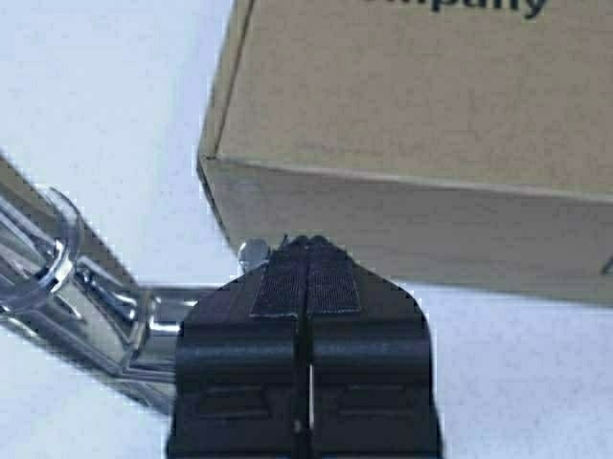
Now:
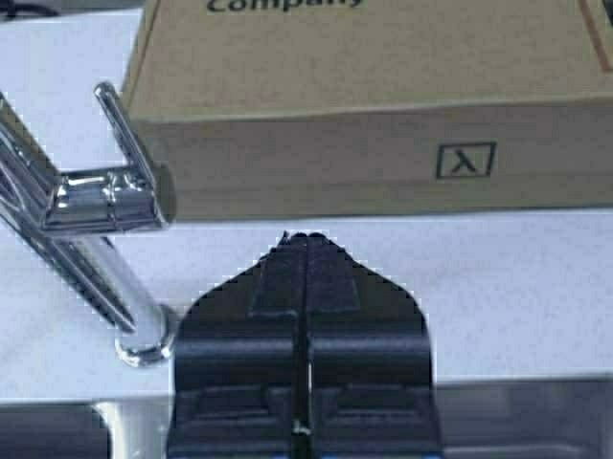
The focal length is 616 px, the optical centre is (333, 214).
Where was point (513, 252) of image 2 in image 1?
out of view
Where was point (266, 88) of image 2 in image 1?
[409, 133]
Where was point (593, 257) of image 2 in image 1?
out of view
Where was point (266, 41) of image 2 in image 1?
[408, 57]
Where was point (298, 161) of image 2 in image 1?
[429, 225]
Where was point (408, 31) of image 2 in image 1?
[605, 71]
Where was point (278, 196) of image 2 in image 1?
[386, 251]
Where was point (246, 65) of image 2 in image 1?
[381, 92]
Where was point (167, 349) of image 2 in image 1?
hidden
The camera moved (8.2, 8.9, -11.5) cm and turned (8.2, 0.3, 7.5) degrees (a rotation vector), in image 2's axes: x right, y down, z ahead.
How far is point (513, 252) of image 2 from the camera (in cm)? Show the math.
Match in image 1: out of view, so can't triangulate
Estimated depth ≈ 48.9 cm
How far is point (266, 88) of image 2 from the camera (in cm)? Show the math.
Match in image 1: (409, 133)
Lens distortion: small
With the camera's turn undone = (409, 133) rotated by (-8.2, -0.3, -7.5) degrees = (400, 212)
Disparity in x = 400 - 266 = 134 px
Pixels from centre = 400 - 333 = 67 px
Depth = (focal length · move right - pixels from centre · move ahead) / disparity = (616 · 8.2 - 67 · (-11.5)) / 134 = (5051.2 - (-770.5)) / 134 = 5821.7 / 134 = 43.4 cm
